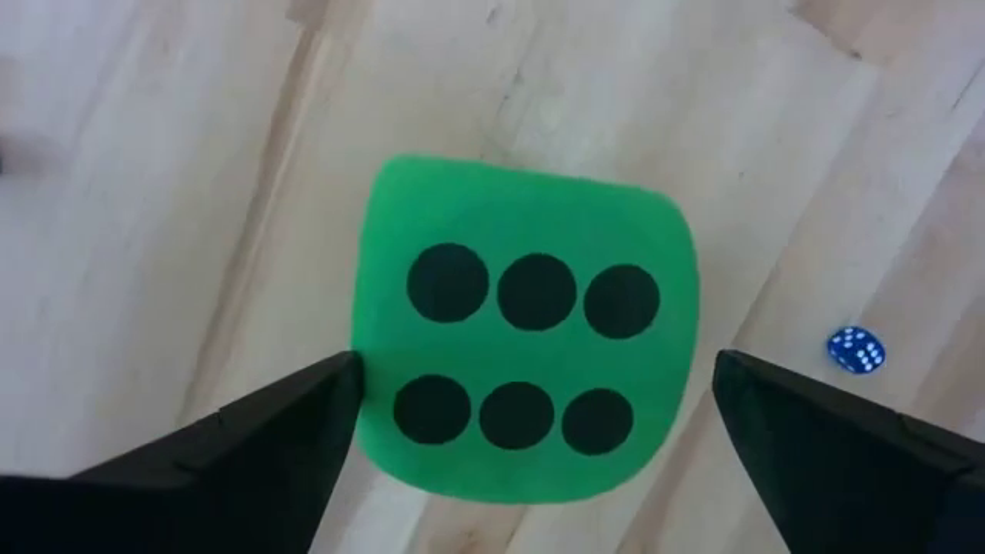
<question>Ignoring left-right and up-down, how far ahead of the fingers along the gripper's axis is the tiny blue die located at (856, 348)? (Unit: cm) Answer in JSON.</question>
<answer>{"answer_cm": 8.0}</answer>
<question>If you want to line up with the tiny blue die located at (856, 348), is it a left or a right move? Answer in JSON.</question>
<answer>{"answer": "right"}</answer>
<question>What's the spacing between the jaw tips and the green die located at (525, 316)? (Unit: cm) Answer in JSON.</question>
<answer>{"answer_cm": 1.7}</answer>
